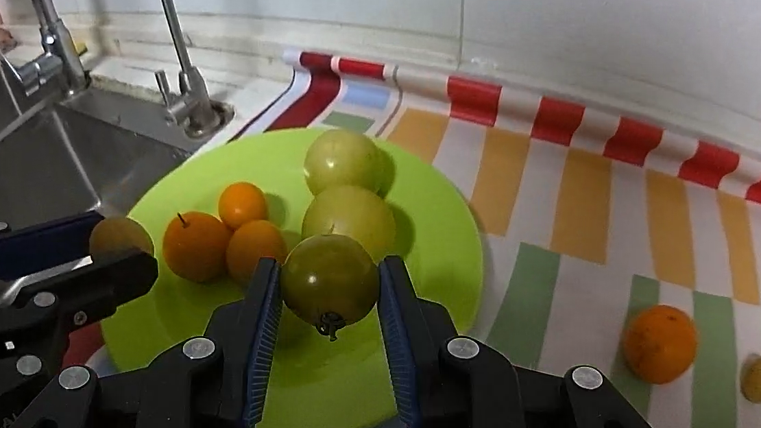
Input: At a constant speed, which of the orange located at (x=195, y=238) or the sink tap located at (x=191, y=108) would the camera reach sooner if heading straight for it?
Output: the orange
Input: If your eyes travel down the frame, which of the green tomato located at (x=328, y=278) or the sink tap is the final one they meet?
Output: the green tomato
Input: If a robot told to pick up whichever of the green tomato located at (x=328, y=278) or the sink tap is on the right grabbed the wrong one, which did it grab?
Output: the sink tap
Input: In a per-half count of items, which half's total, left or right, does the sink tap not add to?
Output: right
Input: Which way should I push the green tomato located at (x=328, y=278) to get it closer to the orange located at (x=195, y=238): left or right, from the camera's view?
Output: left
Input: First claim: the orange located at (x=195, y=238) is nearer the camera than the green tomato located at (x=328, y=278). Second claim: the green tomato located at (x=328, y=278) is nearer the camera than the orange located at (x=195, y=238). Which is false, the second claim or the first claim?
Output: the first claim
